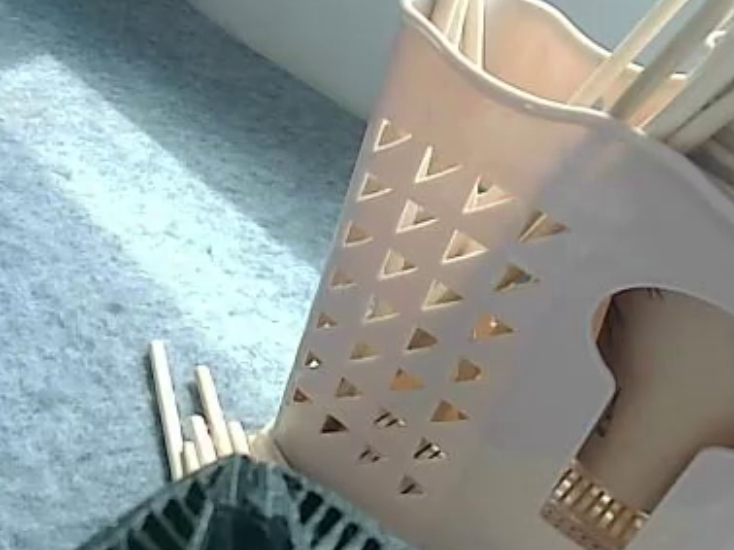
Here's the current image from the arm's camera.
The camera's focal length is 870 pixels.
1. Which is farther from the spot the photo was taken from, the basket at pixel (501,335) or the loose chopsticks at pixel (167,405)?
loose chopsticks
2. Which is farther from the spot the photo was taken from, point (195,146) or point (148,286)?
point (195,146)
3. Which is farther from the spot the photo was taken from, point (251,327) or point (626,261)?
point (251,327)
4. distance camera point (152,447)
[m] A rough figure will do. Just the number.
0.29
5. I'd like the distance from the camera to point (173,368). [m] A rough figure will do. Just the number.
0.32
6. Camera-to-point (181,364) range in m? A rough figure will do. Just the number.
0.33
7. How far does point (195,146) sit from the loose chopsticks at pixel (167,405) in m? A rough figure will do. Just the number.
0.22
8. Checking: how far is point (251,327) from the basket at pixel (501,335) in m? A rough figure will do. Just the number.
0.16
